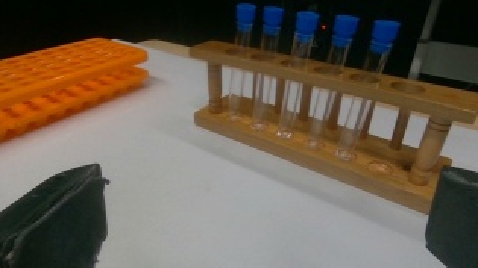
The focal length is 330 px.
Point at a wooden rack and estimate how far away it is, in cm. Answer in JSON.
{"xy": [393, 170], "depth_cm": 26.8}
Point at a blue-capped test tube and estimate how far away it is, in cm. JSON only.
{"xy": [307, 17], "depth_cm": 24.7}
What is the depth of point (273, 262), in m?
0.21
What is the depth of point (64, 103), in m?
0.38
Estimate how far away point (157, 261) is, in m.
0.21
